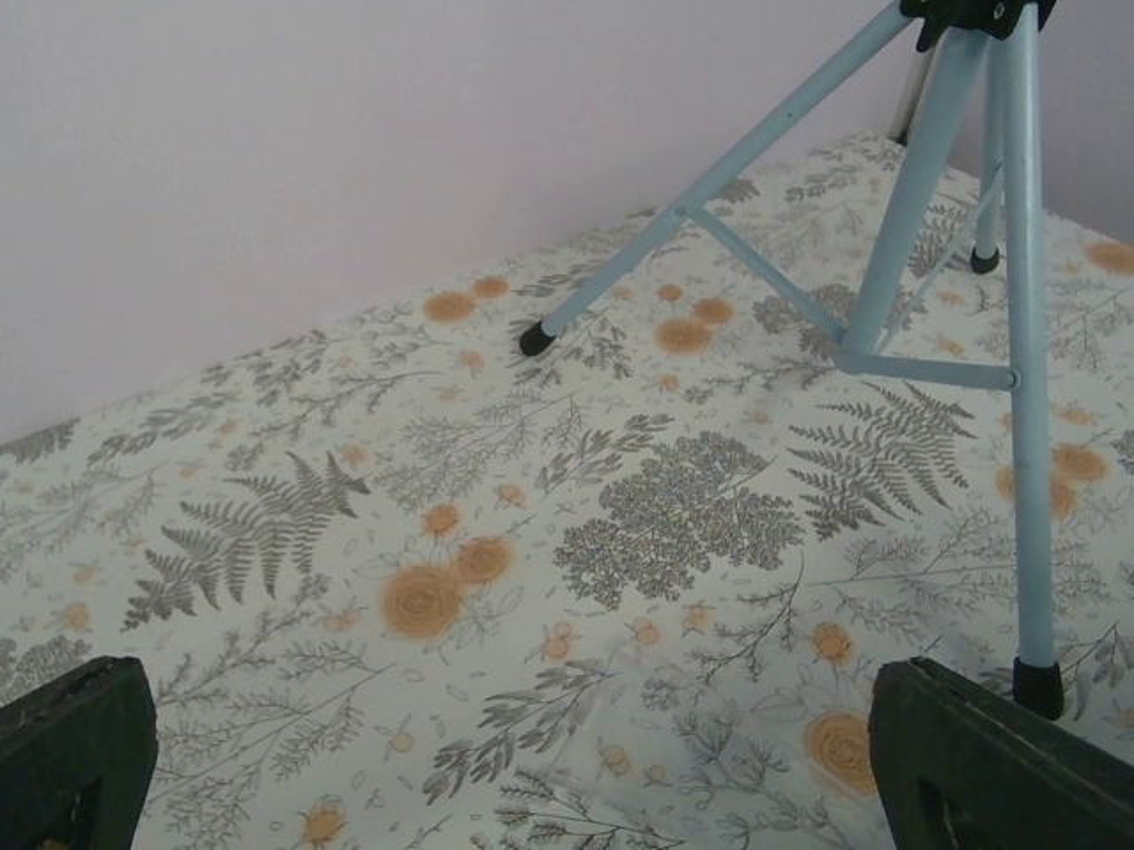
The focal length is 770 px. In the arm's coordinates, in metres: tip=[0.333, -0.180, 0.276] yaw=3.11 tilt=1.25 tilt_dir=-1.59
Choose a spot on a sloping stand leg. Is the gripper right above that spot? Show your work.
Sloping stand leg: at (994, 36)
Going straight down, the gripper lands: below the image
Error right in the image ≈ 0.203 m
Error up in the image ≈ 0.296 m
Image right, in the arm's axes = (cos(yaw), sin(yaw)) = (cos(3.11), sin(3.11)) = (-1.000, 0.032)
Image up, in the arm's axes = (-sin(yaw), cos(yaw)) = (-0.032, -1.000)
Move = error right × image right + error up × image up = 0.203 × (-1.000, 0.032) + 0.296 × (-0.032, -1.000) = (-0.212, -0.290) m
New position = tip + move = (0.333, -0.180) + (-0.212, -0.290) = (0.121, -0.470) m
Distance to move = √((-0.212)² + (-0.290)²) = 0.359 m
Lined up (within 0.02 m)? 0.359 ≥ 0.02, so no
